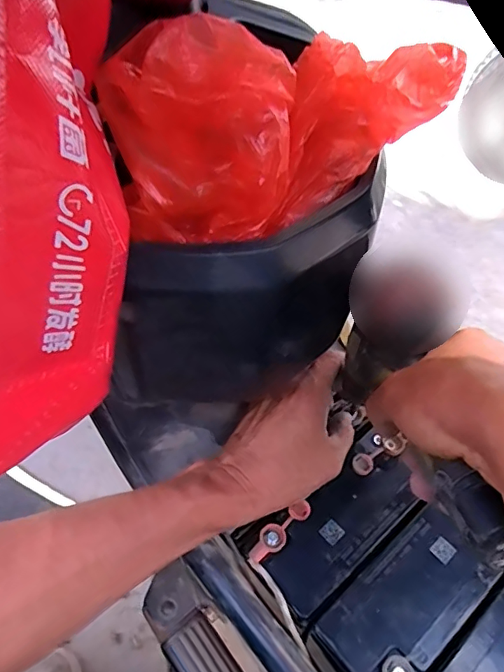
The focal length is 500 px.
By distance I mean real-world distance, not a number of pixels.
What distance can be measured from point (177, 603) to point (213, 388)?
180 mm

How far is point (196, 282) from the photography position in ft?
0.80

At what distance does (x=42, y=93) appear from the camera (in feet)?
0.48

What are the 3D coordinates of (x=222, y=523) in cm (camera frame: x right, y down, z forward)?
(-2.0, 12.9, 34.7)

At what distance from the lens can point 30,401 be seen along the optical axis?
0.19m

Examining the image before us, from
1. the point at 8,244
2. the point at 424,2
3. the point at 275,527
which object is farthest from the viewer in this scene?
the point at 424,2

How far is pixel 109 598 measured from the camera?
31.7cm

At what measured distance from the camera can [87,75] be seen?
0.21 meters

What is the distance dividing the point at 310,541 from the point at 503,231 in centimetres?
90.6

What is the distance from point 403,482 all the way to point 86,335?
326 mm

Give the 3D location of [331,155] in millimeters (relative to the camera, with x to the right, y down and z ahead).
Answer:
(42, -96, 266)

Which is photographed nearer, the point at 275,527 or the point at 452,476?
the point at 452,476

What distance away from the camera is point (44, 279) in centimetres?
16.9

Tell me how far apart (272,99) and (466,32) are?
1991 mm

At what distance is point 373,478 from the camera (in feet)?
1.42

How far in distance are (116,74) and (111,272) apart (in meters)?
0.09

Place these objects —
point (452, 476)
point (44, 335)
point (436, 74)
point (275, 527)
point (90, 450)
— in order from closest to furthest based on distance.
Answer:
point (44, 335) → point (452, 476) → point (436, 74) → point (275, 527) → point (90, 450)

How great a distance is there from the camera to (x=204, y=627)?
1.226ft

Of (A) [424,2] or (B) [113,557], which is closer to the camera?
(B) [113,557]

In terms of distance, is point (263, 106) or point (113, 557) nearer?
point (263, 106)

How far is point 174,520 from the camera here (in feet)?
1.08

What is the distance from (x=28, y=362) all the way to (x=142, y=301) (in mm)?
75

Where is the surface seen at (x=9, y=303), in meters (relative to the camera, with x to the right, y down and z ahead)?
(-0.078, -0.010, 0.161)
